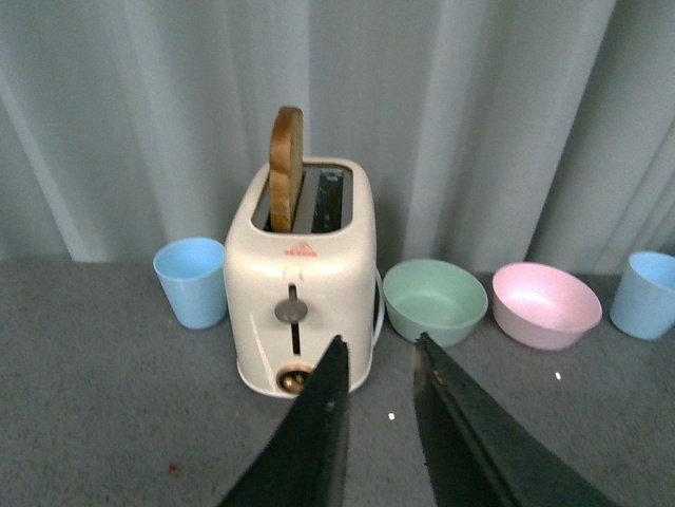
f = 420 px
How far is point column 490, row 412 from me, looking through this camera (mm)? ~68 mm.
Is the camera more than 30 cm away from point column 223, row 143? Yes.
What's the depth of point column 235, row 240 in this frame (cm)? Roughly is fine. ~34 cm.
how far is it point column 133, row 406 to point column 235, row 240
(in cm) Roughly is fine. ~20 cm.
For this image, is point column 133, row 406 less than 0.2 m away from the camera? No.
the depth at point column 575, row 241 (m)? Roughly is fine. ~0.56 m.
